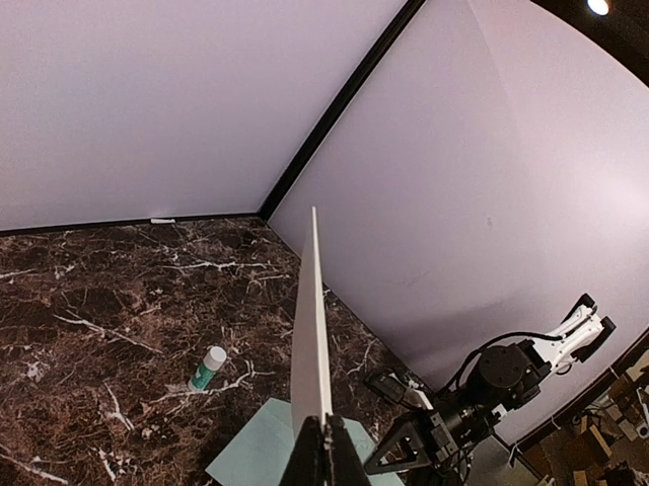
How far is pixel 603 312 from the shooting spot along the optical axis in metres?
0.62

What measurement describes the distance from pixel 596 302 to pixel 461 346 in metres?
0.37

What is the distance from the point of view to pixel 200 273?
64.7 cm

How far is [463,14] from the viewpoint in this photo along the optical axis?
71.2 cm

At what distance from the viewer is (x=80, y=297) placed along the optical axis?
1.413ft

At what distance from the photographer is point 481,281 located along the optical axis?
780mm

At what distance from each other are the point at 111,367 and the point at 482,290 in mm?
783

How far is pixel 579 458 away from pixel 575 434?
36.1 cm

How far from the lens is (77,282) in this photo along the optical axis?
44.4cm

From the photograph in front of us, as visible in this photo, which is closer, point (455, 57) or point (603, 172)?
point (603, 172)

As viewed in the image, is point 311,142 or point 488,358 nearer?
point 488,358

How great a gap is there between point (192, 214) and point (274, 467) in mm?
598

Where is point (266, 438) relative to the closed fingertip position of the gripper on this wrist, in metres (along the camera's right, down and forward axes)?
(-0.073, 0.222, 0.347)

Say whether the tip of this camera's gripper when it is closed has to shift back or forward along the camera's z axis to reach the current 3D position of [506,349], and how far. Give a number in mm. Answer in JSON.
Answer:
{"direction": "forward", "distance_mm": 274}

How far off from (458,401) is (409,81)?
758 mm

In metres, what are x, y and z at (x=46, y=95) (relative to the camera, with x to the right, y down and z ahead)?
(-0.375, -0.207, 0.351)

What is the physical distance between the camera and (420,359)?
0.87m

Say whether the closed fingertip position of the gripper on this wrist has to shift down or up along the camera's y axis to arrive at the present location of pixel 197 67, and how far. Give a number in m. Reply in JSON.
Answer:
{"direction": "up", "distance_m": 0.359}

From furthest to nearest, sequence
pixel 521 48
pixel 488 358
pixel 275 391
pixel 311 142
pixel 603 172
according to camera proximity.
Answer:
pixel 311 142
pixel 521 48
pixel 603 172
pixel 275 391
pixel 488 358

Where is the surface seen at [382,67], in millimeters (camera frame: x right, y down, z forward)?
(180, -477, 844)

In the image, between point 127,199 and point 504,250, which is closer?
point 127,199

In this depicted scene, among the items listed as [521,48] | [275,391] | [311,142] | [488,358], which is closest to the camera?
[488,358]

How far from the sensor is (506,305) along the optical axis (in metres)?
0.75

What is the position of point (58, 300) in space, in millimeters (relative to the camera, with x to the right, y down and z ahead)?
(-369, 80, 400)

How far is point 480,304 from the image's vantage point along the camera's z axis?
78.5cm

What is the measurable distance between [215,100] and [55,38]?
1.103ft

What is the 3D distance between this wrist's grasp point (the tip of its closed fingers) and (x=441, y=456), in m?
0.35
